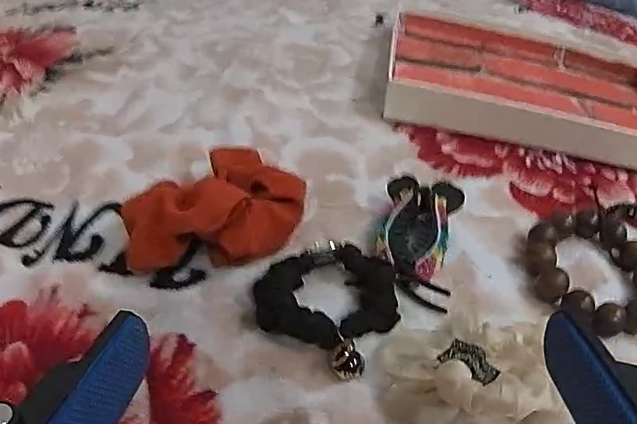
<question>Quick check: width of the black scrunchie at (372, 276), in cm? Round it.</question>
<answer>7 centimeters</answer>
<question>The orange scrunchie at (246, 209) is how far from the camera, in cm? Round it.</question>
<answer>22 centimeters</answer>
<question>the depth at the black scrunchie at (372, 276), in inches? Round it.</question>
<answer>9 inches</answer>
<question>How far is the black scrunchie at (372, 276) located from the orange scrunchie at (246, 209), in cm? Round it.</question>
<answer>7 centimeters</answer>
